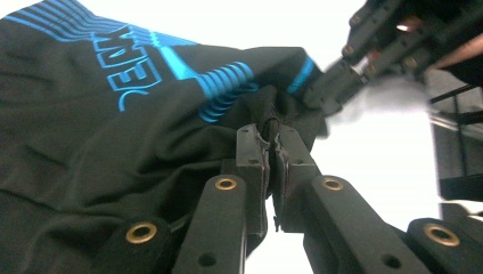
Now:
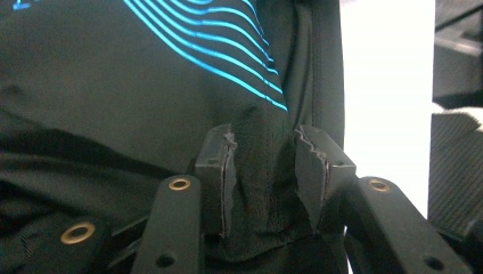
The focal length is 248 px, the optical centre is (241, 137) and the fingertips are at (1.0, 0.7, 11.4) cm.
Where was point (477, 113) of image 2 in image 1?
[469, 204]
